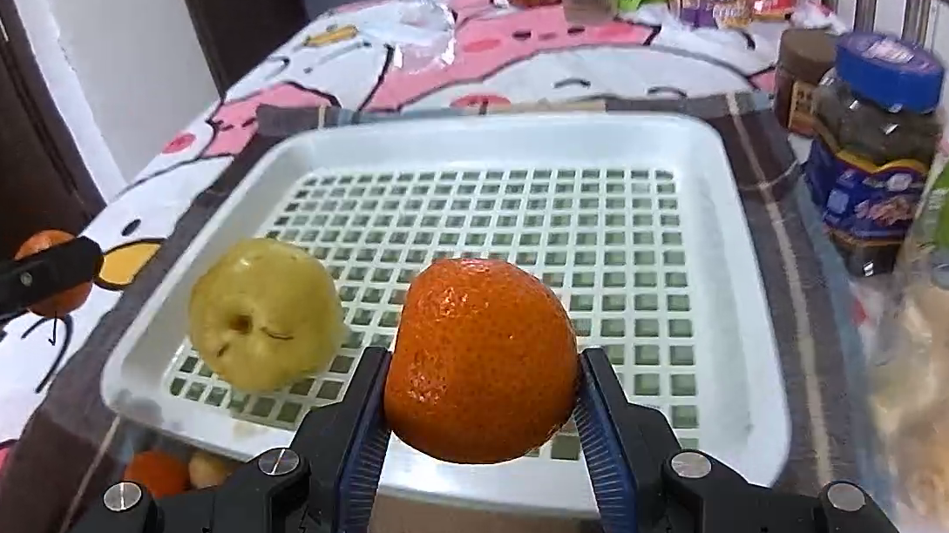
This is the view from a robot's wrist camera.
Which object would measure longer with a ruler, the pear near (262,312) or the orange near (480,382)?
the pear
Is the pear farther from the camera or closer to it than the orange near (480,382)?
farther
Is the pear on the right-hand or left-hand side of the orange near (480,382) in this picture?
left
